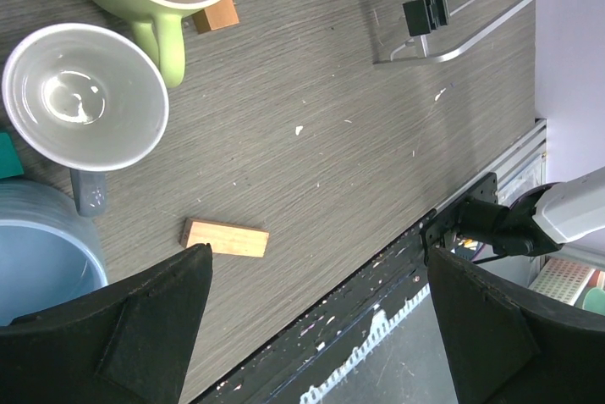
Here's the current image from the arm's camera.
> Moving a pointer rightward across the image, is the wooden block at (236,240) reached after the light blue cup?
yes
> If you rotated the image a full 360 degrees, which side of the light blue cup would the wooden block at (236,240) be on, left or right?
right
